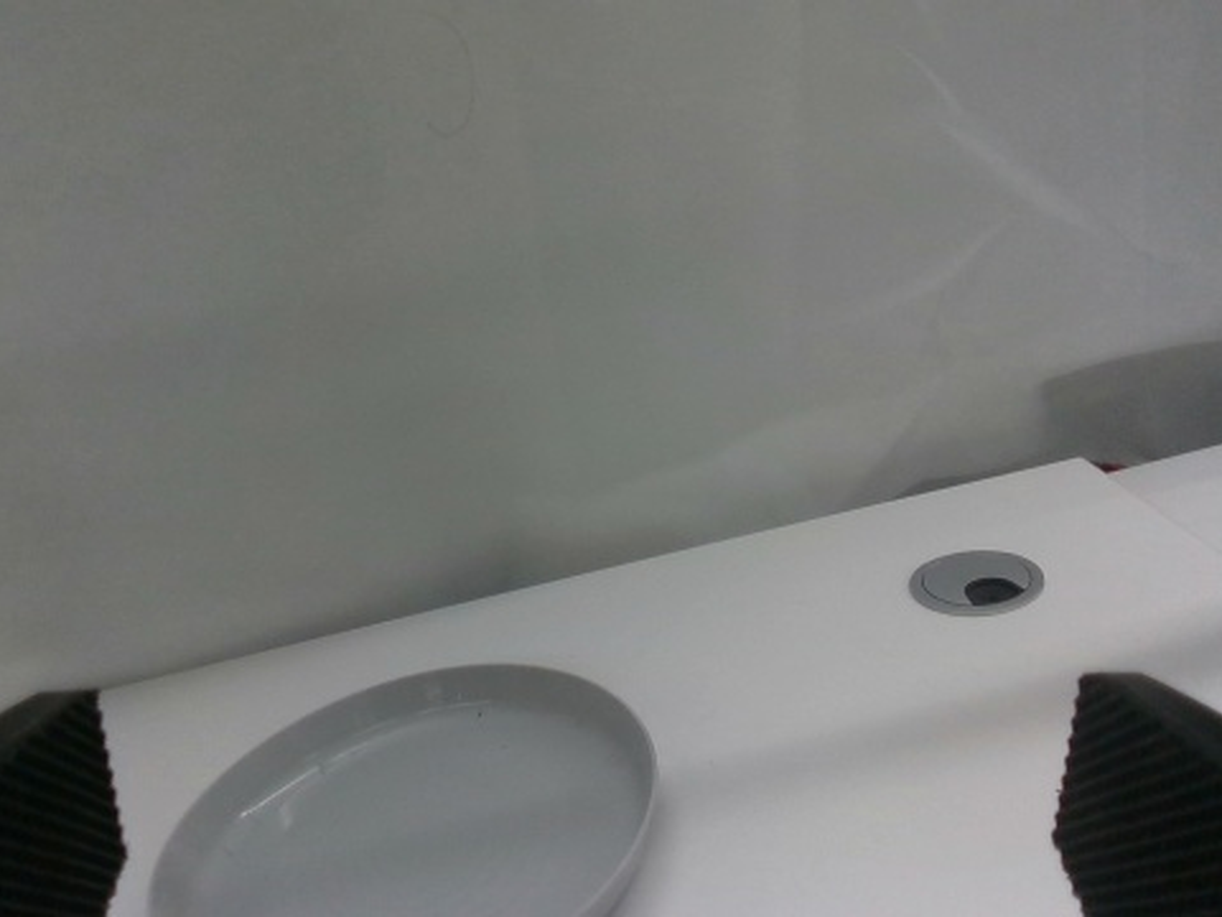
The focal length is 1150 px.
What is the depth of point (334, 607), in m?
0.63
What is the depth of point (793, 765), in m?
0.43
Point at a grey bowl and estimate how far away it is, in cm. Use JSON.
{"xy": [413, 790], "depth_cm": 46.2}
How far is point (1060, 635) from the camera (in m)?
0.47
